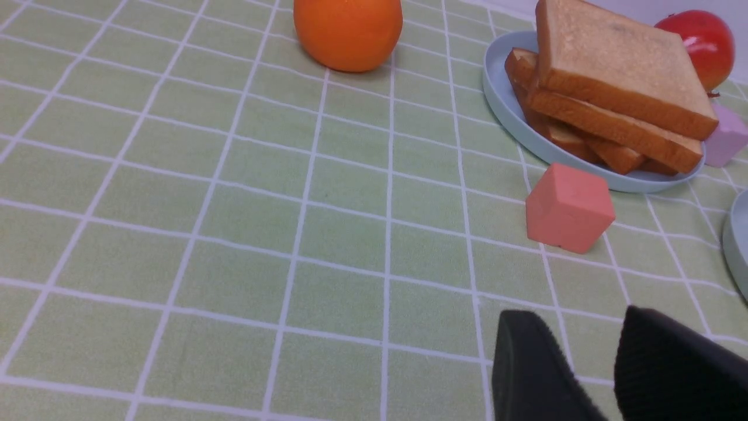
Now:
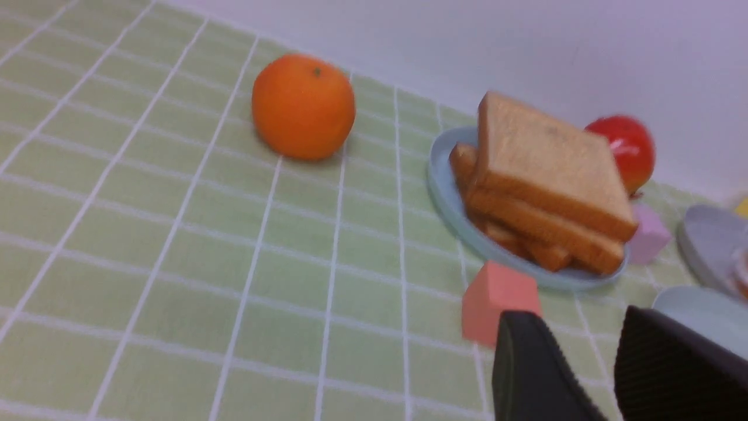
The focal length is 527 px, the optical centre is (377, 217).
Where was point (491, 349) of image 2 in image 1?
[558, 249]
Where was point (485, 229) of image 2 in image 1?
[547, 133]
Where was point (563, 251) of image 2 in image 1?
[635, 152]
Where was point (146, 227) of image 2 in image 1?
[202, 139]
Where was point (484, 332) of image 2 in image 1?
[551, 233]
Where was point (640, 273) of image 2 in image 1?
[717, 175]
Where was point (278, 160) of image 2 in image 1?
[325, 73]
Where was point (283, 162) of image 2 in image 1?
[331, 75]
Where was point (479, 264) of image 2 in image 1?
[542, 168]
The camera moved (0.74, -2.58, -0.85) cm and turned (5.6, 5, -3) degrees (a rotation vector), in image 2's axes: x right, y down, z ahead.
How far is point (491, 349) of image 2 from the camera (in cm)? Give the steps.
In image 1: (558, 249)
Lens distortion: small
Corrected for the turn = (558, 249) rotated by (-5.6, -5, 3) degrees = (506, 308)
Parallax in y = 308 - 349 = -41 px
Pixels from centre = 308 - 217 = 91 px
Depth = (focal length * move down - pixels from centre * move ahead) / parallax = (527 * (-2.58) - 91 * (-0.85)) / (-41) = (-1359.66 - (-77.35)) / (-41) = -1282.31 / (-41) = 31.3 cm
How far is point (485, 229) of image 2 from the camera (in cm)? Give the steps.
In image 1: (547, 133)
Lens distortion: small
Corrected for the turn = (547, 133) rotated by (-5.6, -5, 3) degrees = (499, 194)
Parallax in y = 194 - 229 = -35 px
Pixels from centre = 194 - 217 = -23 px
Depth = (focal length * move down - pixels from centre * move ahead) / parallax = (527 * (-2.58) - (-23) * (-0.85)) / (-35) = (-1359.66 - 19.55) / (-35) = -1379.21 / (-35) = 39.4 cm
